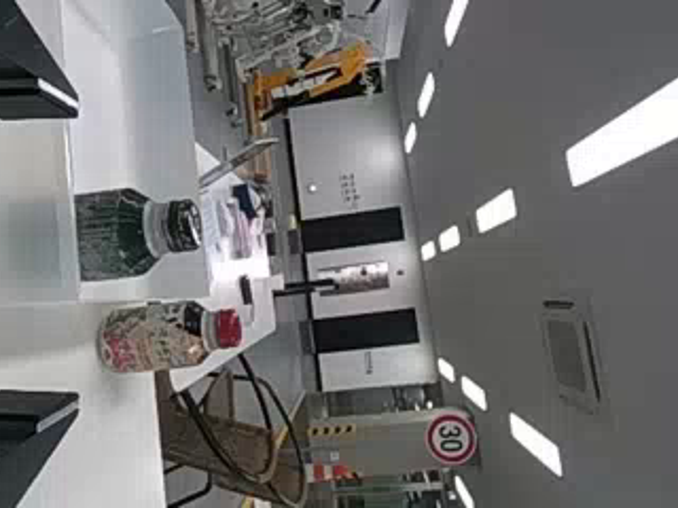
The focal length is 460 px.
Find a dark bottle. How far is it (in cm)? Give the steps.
Position in the image: (134, 229)
Opposite edges: (135, 192), (143, 274)
Size in the image = sqrt((143 - 135)^2 + (274 - 192)^2) = 82 px
Physical size: about 6.0 cm
Distance = focal length * physical size / size in the image = 460 * 6.0 / 82 = 33.7 cm
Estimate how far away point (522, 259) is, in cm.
410.5
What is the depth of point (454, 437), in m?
4.276
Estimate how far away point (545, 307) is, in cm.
380.0
